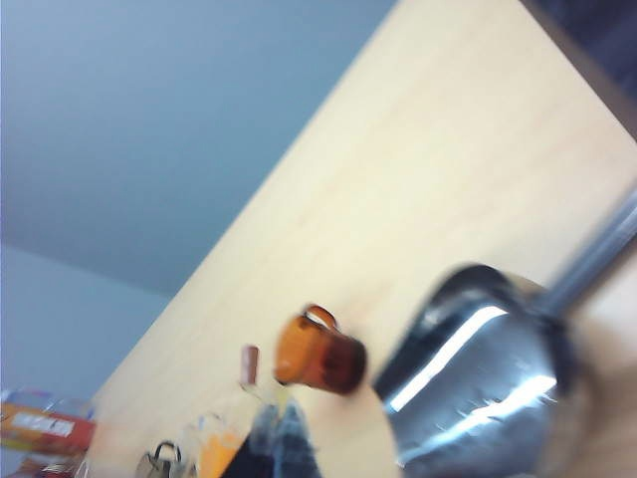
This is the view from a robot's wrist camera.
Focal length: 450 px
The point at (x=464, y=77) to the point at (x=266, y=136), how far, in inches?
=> 55.9in
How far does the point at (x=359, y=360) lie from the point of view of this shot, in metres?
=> 0.378m
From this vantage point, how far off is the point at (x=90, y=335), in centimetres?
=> 239.1cm
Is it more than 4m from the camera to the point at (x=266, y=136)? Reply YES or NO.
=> NO
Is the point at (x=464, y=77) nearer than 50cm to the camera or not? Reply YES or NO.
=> YES
